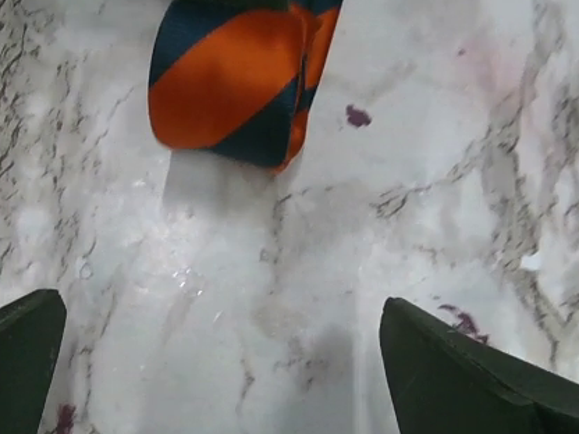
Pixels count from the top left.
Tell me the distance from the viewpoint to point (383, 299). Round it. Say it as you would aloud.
Eighteen centimetres.
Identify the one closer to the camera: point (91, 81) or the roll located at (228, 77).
The roll located at (228, 77).
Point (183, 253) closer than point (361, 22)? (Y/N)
Y.
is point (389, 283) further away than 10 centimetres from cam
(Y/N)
Y.
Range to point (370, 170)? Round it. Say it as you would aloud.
Nineteen centimetres.
